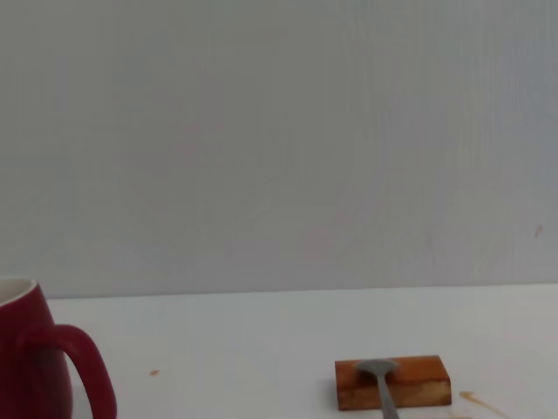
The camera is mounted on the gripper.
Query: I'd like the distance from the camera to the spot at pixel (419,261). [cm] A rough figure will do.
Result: Roughly 47 centimeters
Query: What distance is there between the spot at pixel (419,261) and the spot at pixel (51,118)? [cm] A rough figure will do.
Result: Roughly 36 centimeters
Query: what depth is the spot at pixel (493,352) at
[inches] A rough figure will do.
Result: Roughly 14 inches
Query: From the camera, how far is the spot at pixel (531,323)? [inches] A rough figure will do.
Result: Roughly 15 inches
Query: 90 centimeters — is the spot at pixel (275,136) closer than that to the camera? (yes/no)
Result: Yes
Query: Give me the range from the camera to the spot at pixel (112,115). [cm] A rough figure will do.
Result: Roughly 48 centimeters
